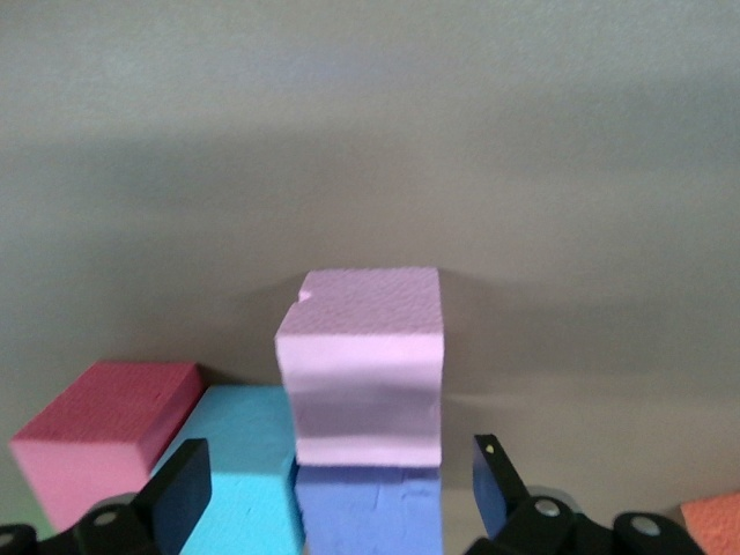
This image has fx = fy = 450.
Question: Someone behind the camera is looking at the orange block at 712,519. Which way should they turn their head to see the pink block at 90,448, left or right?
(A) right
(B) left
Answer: B

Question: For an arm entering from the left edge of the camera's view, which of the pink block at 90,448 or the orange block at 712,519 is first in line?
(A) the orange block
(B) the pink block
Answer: B

